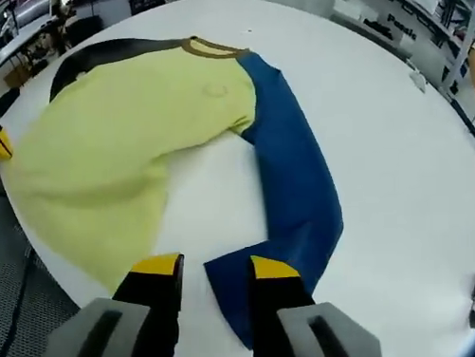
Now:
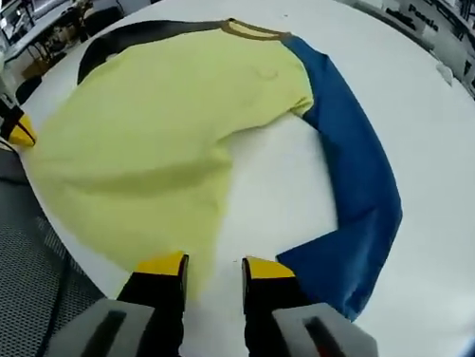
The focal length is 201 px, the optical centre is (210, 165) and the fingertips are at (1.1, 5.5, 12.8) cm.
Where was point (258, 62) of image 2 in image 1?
[210, 80]
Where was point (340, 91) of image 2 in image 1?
[286, 106]
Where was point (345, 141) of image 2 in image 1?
[282, 157]
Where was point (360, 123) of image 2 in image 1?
[303, 138]
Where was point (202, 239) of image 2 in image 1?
[140, 248]
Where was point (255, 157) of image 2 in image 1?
[190, 173]
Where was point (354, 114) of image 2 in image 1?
[296, 129]
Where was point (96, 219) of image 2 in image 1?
[61, 229]
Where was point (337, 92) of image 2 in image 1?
[283, 108]
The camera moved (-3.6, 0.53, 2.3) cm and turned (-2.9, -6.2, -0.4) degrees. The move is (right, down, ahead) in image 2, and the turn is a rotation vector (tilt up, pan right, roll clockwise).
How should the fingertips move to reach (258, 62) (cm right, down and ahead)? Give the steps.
Match in image 1: (210, 80)
Lens distortion: too large to triangulate
Depth: about 24.1 cm
Right of the camera: about 6.5 cm
Down from the camera: about -14.0 cm
From the fingertips = (right, down, depth) - fingertips = (6.5, -14.0, 24.1) - (1.1, 5.5, 12.8) = (5.4, -19.5, 11.3) cm
Between the fingers? no
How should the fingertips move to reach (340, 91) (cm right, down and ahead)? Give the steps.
Match in image 1: (286, 106)
Lens distortion: too large to triangulate
Depth: about 19.6 cm
Right of the camera: about 15.9 cm
Down from the camera: about -9.0 cm
From the fingertips = (right, down, depth) - fingertips = (15.9, -9.0, 19.6) - (1.1, 5.5, 12.8) = (14.8, -14.5, 6.8) cm
Between the fingers? no
